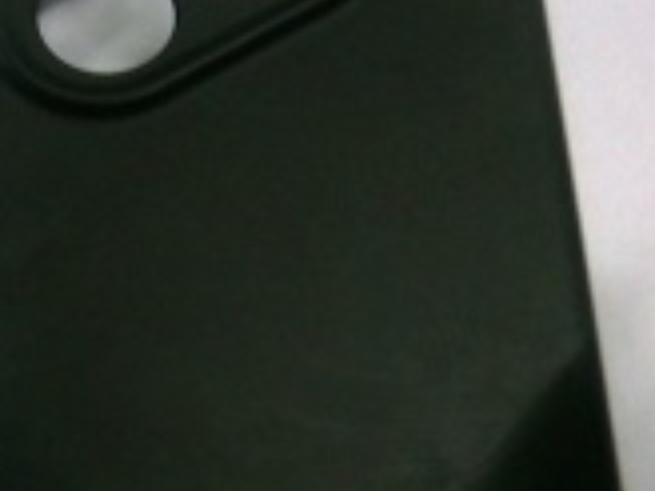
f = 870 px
Tell me: the spot at pixel (353, 121) or the spot at pixel (621, 65), which is nearer the camera? Reply in plain English. It's the spot at pixel (353, 121).
From where this photo was taken, how far away is the black phone case at (273, 429)? Roughly is fine. Reply in plain English. About 96 mm.
Give me the range from the camera to the spot at pixel (581, 189). Roughly is fine. Reply in plain English. Around 126 mm.
For this image, is the camera closer to the spot at pixel (597, 193) or not, when compared with the spot at pixel (81, 201)? nope
Please determine how far apart the black phone case at (273, 429) and the spot at pixel (581, 189) are. Roughly is fine. Reply in plain English. Around 57 mm.
If you measured straight from the spot at pixel (81, 201) to the spot at pixel (597, 357) with a ruler, what would you get? Roughly is fine. Reply in plain English. About 63 mm.
Estimate the distance between the camera and the spot at pixel (597, 357). Roughly is fine. Reply in plain English. The camera is 107 mm from the spot at pixel (597, 357).
Tell me how far into the scene the spot at pixel (217, 57) sits, measured from the camera. Roughly is fine. Reply in plain English. 111 mm or so.
